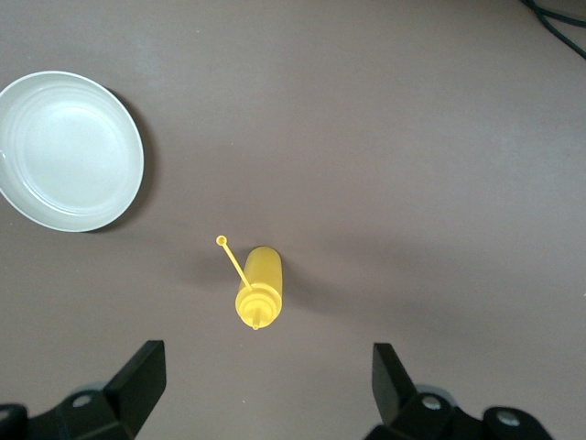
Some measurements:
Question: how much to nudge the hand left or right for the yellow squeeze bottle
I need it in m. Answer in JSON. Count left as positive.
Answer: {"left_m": 0.023}

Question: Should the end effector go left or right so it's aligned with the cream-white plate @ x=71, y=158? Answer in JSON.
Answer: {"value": "left"}

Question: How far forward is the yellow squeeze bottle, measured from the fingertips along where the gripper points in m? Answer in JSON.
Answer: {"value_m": 0.185}

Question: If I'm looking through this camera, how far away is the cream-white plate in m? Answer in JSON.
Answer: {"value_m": 0.461}

